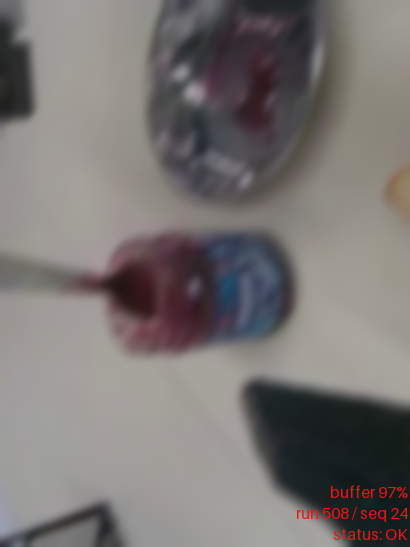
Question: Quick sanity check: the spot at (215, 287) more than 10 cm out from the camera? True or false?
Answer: True

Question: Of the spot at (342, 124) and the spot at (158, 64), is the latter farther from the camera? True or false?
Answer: True

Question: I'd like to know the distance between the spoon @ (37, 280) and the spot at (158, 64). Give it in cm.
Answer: 16 cm

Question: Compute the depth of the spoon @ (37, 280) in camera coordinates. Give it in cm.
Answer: 22 cm

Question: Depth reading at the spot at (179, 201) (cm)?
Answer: 34 cm

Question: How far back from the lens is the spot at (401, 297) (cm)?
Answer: 22 cm

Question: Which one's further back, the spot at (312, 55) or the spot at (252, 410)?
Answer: The spot at (312, 55)

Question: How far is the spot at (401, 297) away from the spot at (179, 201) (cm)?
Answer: 17 cm

